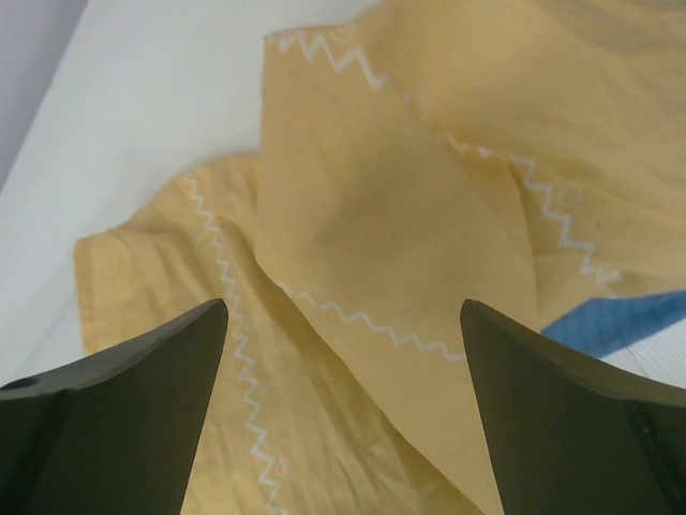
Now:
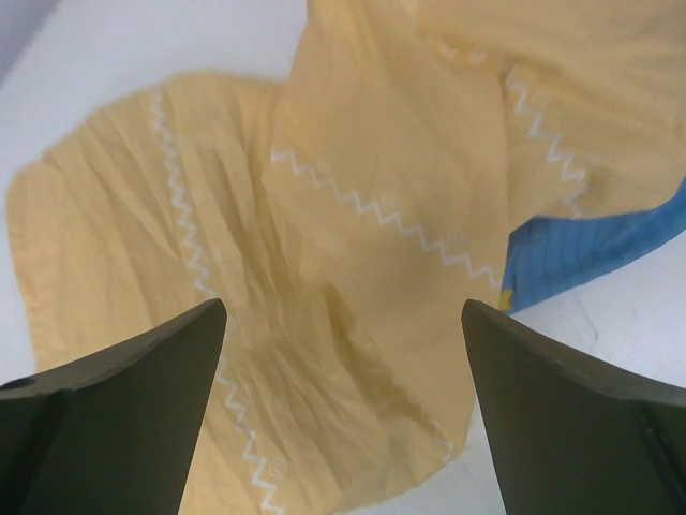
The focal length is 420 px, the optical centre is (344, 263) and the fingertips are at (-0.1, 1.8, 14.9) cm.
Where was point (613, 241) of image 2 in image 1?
[653, 305]
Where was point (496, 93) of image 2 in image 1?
[515, 191]
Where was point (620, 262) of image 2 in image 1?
[658, 325]
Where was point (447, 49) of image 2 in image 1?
[457, 143]
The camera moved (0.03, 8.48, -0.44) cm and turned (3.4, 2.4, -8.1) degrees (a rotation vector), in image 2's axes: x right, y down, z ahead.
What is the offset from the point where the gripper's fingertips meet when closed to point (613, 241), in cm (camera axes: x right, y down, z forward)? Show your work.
Match in image 1: (653, 305)
Lens distortion: small
Corrected for the turn = (653, 305) rotated by (-3.4, -2.4, 8.1) degrees = (619, 370)
Shift in y = 370 − 241 = 129 px
Pixels from centre = 370 − 263 = 107 px
Depth = (focal length × move down − pixels from centre × move ahead) / shift = (420 × 8.48 − 107 × (-0.44)) / 129 = (3561.6 − (-47.08)) / 129 = 3608.68 / 129 = 28.0 cm
Right of the camera ≈ 18.2 cm
Down from the camera ≈ -1.4 cm
From the fingertips = (right, down, depth) − fingertips = (18.2, -1.4, 28.0) − (-0.1, 1.8, 14.9) = (18.3, -3.2, 13.1) cm
Between the fingers? no
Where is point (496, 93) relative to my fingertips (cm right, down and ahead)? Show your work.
Match in image 1: (515, 191)
Lens distortion: small
Corrected for the turn = (515, 191) rotated by (-3.4, -2.4, 8.1) degrees = (500, 240)
Shift in y = 240 − 93 = 147 px
Pixels from centre = 240 − 263 = -23 px
Depth = (focal length × move down − pixels from centre × move ahead) / shift = (420 × 8.48 − (-23) × (-0.44)) / 147 = (3561.6 − 10.12) / 147 = 3551.48 / 147 = 24.2 cm
Right of the camera = (x − centre x) × depth / focal length = (496 − 344) × 24.2 / 420 = 8.8 cm
Down from the camera = (y − centre y) × depth / focal length = (93 − 263) × 24.2 / 420 = -9.8 cm
From the fingertips = (right, down, depth) − fingertips = (8.8, -9.8, 24.2) − (-0.1, 1.8, 14.9) = (8.9, -11.6, 9.3) cm
Between the fingers? no
